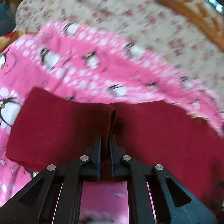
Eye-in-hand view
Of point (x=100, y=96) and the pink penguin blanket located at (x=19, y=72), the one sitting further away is point (x=100, y=96).
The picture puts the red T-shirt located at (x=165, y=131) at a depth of 177 millimeters.
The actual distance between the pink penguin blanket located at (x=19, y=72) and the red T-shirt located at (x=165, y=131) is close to 289 millimeters.
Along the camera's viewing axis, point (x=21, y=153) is 89 millimeters out.
